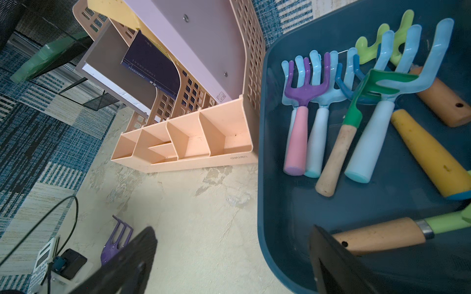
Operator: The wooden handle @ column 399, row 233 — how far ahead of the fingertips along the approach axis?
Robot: 48 mm
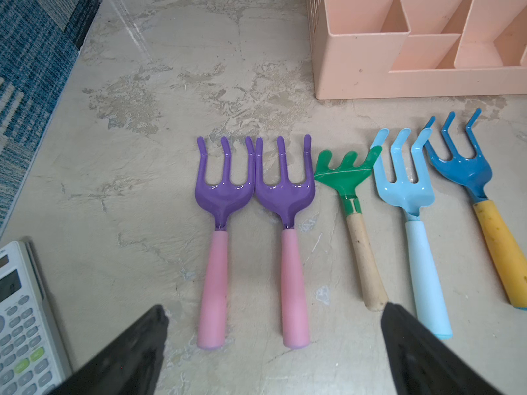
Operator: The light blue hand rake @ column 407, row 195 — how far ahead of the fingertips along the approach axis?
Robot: 169 mm
